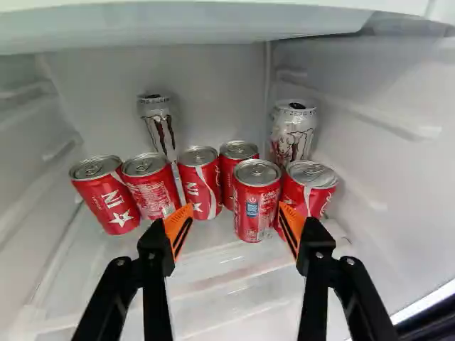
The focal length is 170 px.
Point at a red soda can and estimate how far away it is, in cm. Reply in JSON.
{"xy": [95, 177], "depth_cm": 18.9}
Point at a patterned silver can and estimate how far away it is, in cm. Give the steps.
Position in the image: (294, 117)
Opposite edges: (271, 130), (314, 135)
Apparent size = sqrt((314 - 271)**2 + (135 - 130)**2) = 43 px
Real size ~ 5.6 cm
Depth = focal length * real size / apparent size = 170 * 5.6 / 43 = 22.1 cm
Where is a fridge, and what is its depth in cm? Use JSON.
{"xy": [373, 62], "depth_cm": 16.2}
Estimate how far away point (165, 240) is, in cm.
12.2
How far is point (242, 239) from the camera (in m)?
0.231
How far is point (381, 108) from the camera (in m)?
0.165
